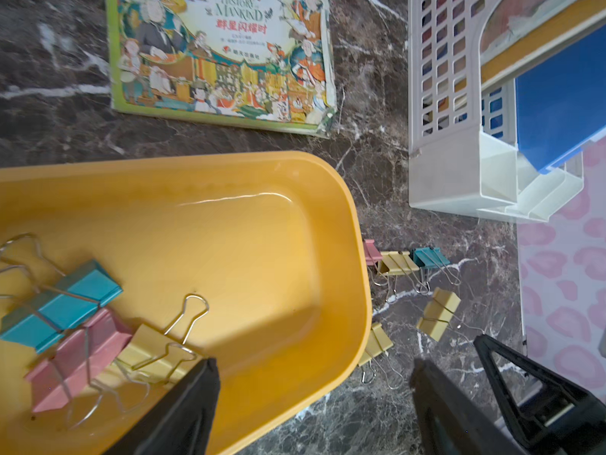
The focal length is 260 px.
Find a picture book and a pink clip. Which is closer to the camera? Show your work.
Picture book: at (228, 62), depth ~ 21.8 cm
Pink clip: at (108, 334), depth ~ 15.6 cm
Compare the depths: 15.6 < 21.8
Closer: pink clip
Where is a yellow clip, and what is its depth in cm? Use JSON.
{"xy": [441, 307], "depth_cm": 26.7}
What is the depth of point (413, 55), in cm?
34.2
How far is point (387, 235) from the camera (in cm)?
31.2
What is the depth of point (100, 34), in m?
0.180
